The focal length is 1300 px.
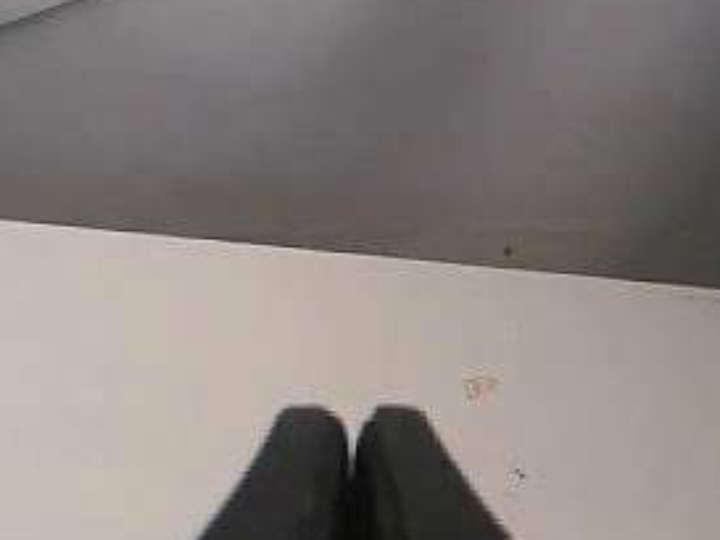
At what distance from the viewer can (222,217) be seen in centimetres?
87.9

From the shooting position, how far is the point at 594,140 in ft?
2.763

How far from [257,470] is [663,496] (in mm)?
436

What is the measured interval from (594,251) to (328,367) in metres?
0.350

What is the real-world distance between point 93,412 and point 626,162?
0.441m

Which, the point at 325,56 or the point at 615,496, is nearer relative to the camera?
the point at 615,496

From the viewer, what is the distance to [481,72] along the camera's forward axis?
823 millimetres

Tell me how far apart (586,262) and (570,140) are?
0.091 m

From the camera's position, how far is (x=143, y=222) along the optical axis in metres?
0.885

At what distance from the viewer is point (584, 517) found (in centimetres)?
49.8

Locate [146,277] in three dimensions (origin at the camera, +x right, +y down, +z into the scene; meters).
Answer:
(-0.106, 0.004, 0.645)

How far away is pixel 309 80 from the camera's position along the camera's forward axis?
32.65 inches

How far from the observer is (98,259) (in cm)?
65.8

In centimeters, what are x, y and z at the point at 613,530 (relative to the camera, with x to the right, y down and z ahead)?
(9.4, 9.6, 49.1)

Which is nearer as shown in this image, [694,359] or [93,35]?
[694,359]

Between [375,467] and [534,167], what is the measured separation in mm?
762

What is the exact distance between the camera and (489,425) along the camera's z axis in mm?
548

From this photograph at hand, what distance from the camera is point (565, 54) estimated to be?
81.6 cm

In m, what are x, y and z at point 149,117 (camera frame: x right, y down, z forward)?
(-0.139, -0.101, 0.846)

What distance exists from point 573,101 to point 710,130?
90 millimetres
